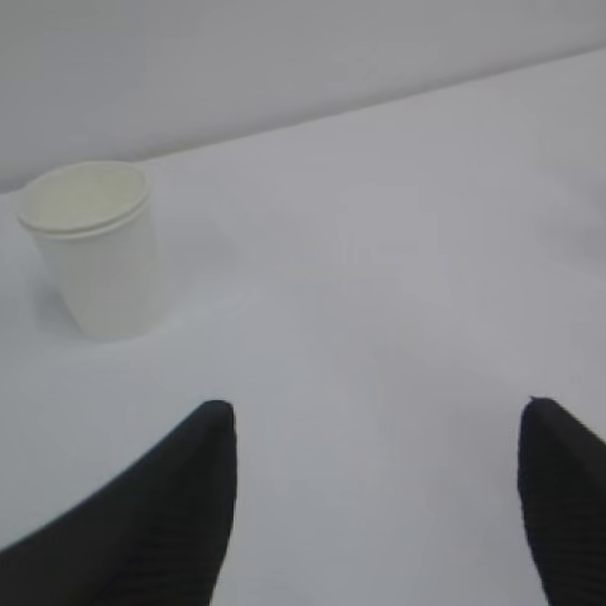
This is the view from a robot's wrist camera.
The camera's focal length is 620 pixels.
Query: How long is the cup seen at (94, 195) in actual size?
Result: In the real world, the longest dimension of the cup seen at (94, 195) is about 10.3 centimetres.
